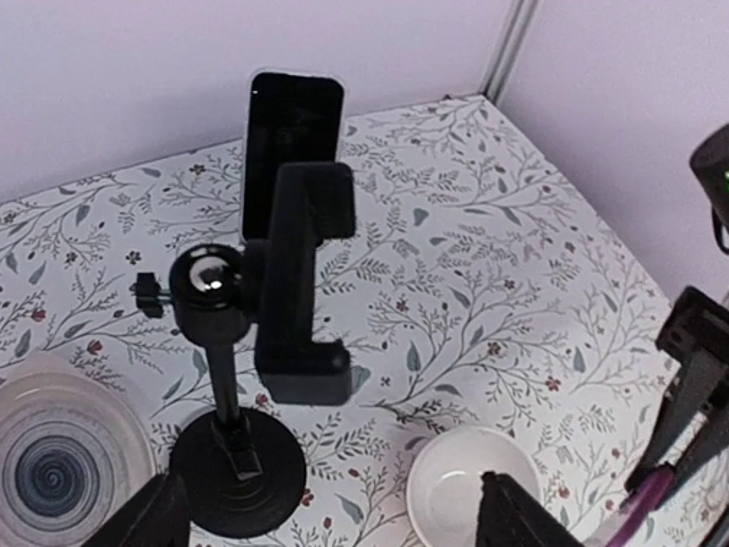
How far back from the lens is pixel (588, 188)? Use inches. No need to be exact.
29
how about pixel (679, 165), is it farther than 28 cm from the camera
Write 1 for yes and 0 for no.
1
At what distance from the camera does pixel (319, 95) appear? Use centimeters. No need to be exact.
34
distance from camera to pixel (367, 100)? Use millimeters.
695
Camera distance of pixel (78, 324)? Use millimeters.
416
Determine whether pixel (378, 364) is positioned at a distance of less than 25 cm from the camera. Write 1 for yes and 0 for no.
0
